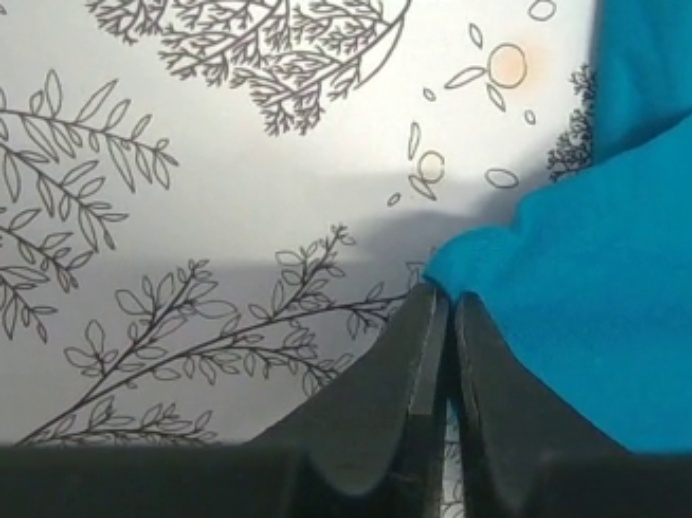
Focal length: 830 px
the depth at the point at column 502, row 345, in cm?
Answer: 11.3 cm
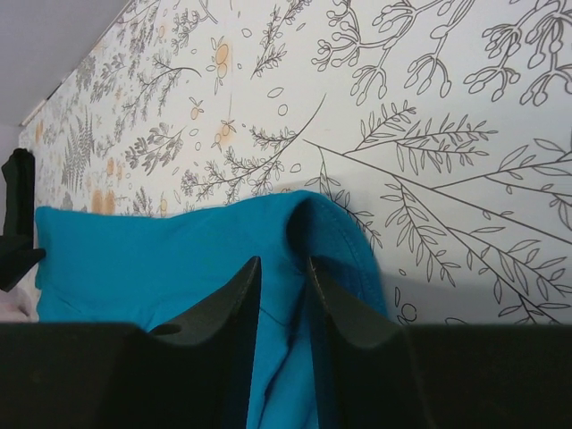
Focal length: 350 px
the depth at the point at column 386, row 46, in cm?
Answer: 13.0 cm
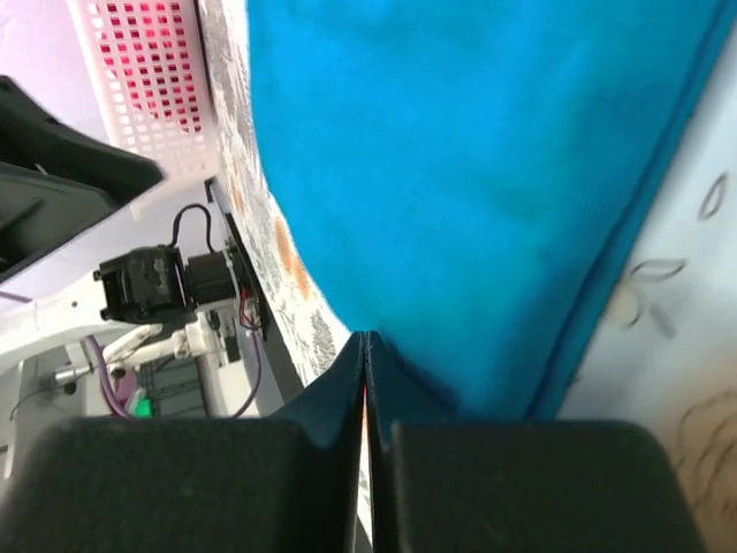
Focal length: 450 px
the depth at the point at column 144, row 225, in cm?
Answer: 77.2 cm
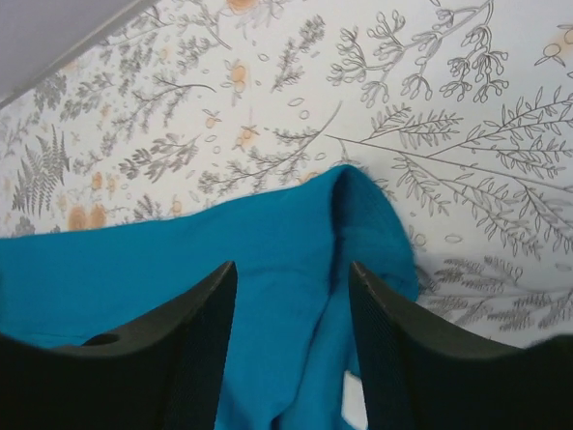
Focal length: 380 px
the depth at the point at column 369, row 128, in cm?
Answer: 21.7 cm
